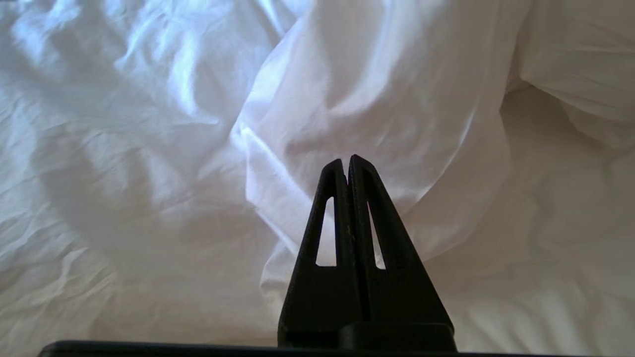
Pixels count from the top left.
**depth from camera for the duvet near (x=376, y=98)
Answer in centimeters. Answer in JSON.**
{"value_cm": 15.3}

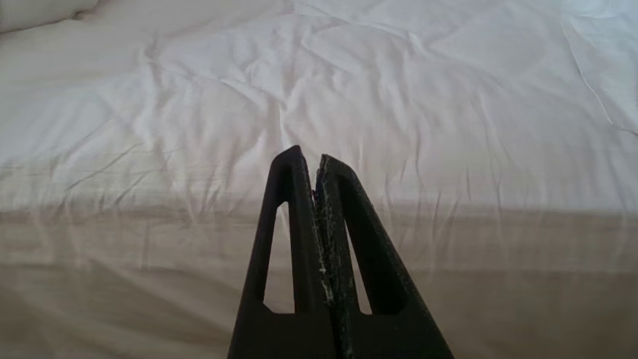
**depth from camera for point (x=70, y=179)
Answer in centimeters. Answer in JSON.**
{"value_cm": 41.2}

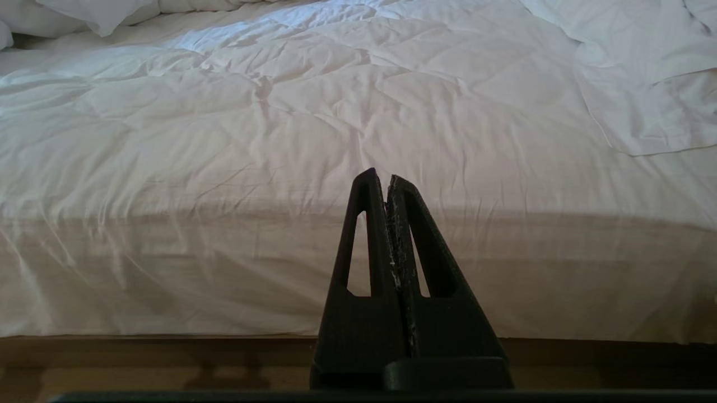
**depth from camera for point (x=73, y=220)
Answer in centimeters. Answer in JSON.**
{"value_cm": 42.0}

